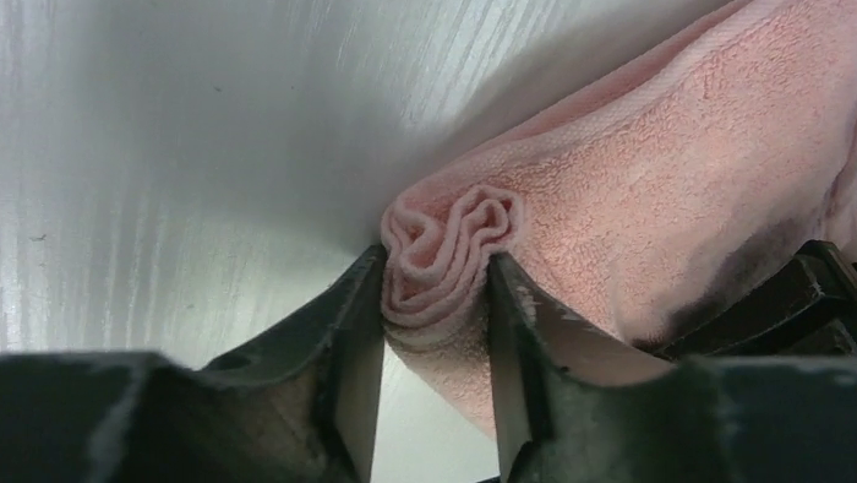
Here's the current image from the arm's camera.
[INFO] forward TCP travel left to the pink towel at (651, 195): 2.3cm
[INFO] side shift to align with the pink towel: Right: 6.8cm
